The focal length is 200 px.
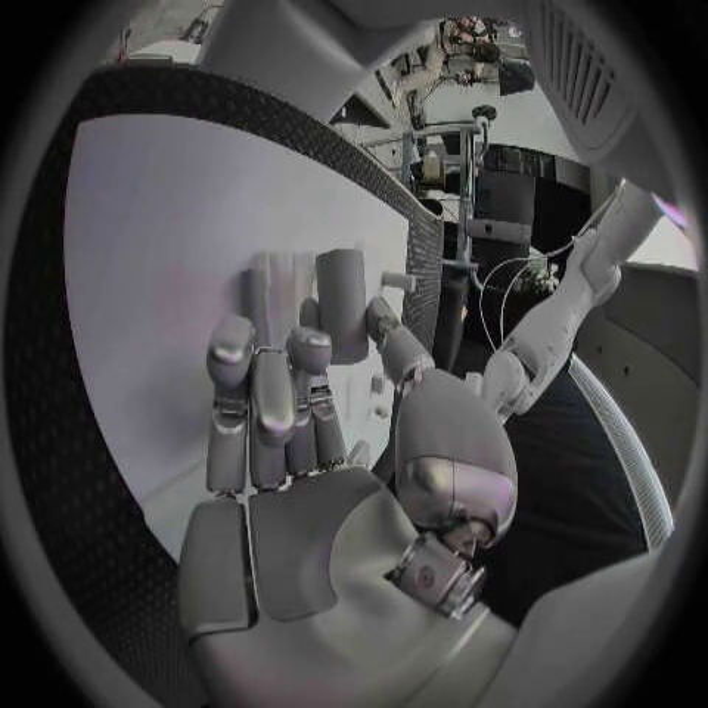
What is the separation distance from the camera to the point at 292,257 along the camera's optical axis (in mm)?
132

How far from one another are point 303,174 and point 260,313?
0.094 metres

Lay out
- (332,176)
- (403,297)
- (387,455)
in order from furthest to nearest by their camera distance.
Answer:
(387,455) > (403,297) > (332,176)

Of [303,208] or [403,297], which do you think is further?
[403,297]

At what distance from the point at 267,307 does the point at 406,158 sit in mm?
1113

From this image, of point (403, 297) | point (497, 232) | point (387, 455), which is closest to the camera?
point (403, 297)

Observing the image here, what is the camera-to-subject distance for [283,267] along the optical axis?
123mm

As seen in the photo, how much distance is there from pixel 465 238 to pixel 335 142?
37.38 inches

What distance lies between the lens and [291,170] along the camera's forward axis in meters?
0.119

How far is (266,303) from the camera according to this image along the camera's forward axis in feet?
0.385

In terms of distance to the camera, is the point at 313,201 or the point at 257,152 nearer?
the point at 257,152

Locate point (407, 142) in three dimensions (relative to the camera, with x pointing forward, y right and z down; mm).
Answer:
(780, 302, -874)

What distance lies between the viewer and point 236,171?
90 millimetres

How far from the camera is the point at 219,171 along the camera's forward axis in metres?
0.082

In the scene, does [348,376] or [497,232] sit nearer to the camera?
[348,376]

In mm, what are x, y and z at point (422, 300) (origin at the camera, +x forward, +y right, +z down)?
(443, 173, -100)

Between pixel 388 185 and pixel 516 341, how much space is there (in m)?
0.347

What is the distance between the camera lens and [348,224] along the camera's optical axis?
0.180 meters

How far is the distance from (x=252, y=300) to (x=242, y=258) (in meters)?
0.023

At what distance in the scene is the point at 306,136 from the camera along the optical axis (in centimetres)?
12.3

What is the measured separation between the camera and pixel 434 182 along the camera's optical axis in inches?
35.23

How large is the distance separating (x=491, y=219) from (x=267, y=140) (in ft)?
3.598

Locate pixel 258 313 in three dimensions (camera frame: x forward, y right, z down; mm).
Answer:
(114, -56, -20)
